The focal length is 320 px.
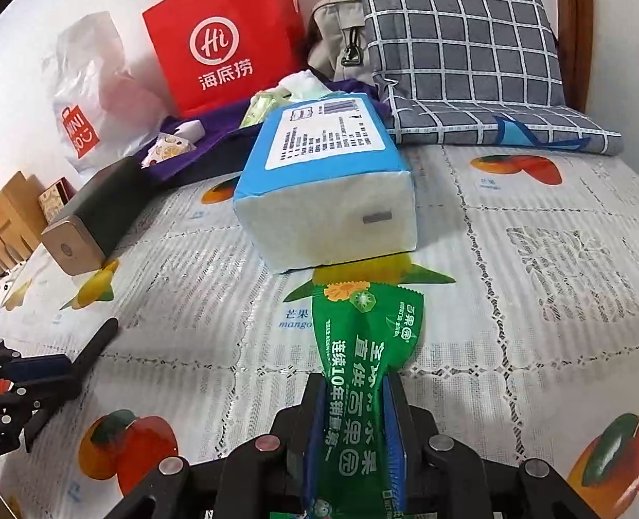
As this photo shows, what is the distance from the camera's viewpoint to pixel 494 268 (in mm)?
151

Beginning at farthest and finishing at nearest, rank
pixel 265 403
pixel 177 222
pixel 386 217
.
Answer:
1. pixel 177 222
2. pixel 386 217
3. pixel 265 403

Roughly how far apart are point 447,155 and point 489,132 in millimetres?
53

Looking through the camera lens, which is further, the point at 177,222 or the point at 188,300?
the point at 177,222

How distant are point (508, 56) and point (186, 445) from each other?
50.8 centimetres

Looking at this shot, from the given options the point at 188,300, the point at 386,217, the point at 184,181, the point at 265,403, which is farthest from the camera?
the point at 184,181

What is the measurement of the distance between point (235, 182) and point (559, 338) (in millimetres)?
289

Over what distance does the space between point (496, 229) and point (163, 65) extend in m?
0.557

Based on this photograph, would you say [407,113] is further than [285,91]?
No

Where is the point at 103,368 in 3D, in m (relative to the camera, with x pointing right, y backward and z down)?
(-0.145, -0.164, 0.064)

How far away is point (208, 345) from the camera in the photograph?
0.157 metres

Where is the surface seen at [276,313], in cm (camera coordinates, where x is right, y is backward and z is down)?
(-2.3, -16.2, 2.8)

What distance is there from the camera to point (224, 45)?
1.299ft

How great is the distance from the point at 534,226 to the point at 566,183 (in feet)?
0.267

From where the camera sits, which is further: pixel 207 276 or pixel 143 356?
pixel 207 276

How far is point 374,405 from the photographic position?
0.106 metres

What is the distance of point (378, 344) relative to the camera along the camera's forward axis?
0.408ft

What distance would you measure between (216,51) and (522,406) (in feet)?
1.825

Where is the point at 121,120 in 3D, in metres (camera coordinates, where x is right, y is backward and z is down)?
(-0.345, -0.431, -0.250)

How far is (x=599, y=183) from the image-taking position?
0.628 feet

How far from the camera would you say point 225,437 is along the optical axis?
11.8 centimetres

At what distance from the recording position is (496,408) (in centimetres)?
9.9

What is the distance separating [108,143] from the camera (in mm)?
445
